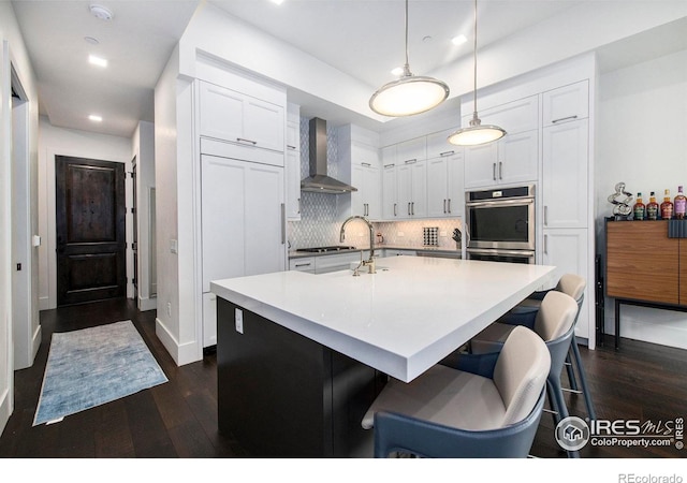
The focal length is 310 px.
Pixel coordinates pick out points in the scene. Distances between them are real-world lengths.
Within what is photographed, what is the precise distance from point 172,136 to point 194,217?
79cm

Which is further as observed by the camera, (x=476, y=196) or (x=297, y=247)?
(x=297, y=247)

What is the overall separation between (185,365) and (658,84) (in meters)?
5.24

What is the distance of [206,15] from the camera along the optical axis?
2768 mm

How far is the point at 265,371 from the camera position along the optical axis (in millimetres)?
1342

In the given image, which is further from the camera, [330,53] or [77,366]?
[330,53]

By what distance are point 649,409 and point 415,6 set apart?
3.54 metres

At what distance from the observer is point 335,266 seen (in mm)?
4301

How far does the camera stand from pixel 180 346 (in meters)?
2.74

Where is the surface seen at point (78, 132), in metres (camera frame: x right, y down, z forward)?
(-4.14, -1.71, 4.82)

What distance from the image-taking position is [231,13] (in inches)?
115

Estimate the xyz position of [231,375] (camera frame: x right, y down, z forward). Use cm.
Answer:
(-59, 70, 162)

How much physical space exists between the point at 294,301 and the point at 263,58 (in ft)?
9.70

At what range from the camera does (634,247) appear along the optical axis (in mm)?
2832

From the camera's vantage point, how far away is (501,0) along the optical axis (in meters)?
2.77

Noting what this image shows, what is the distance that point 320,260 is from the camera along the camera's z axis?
13.4 ft

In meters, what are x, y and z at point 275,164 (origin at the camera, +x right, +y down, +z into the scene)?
(-0.75, -0.85, 3.41)

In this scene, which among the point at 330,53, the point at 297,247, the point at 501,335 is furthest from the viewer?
the point at 297,247

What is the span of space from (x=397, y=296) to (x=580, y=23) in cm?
340

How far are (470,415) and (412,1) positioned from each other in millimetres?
3195

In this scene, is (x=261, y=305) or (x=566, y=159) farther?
(x=566, y=159)

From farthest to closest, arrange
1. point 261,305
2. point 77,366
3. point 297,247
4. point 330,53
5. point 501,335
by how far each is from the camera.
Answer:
point 297,247, point 330,53, point 77,366, point 501,335, point 261,305

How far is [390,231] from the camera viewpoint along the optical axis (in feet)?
18.6
